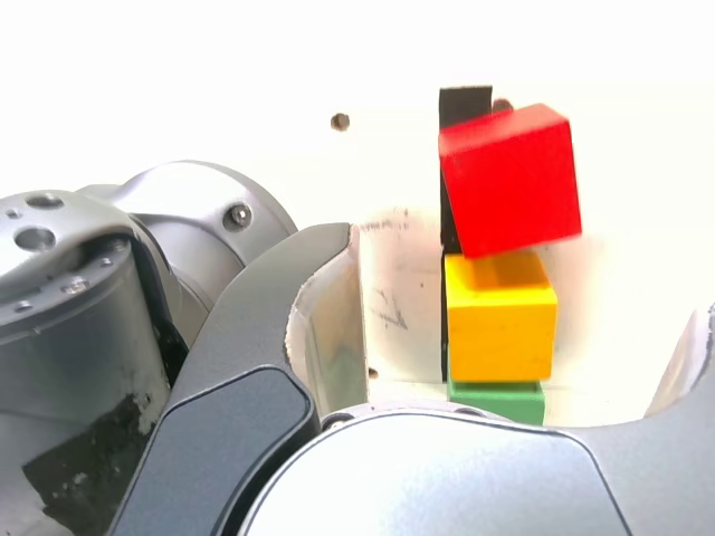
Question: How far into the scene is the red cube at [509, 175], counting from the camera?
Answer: 141 millimeters

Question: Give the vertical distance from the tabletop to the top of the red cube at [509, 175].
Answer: 41 millimeters

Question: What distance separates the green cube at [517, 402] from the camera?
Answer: 185 millimeters

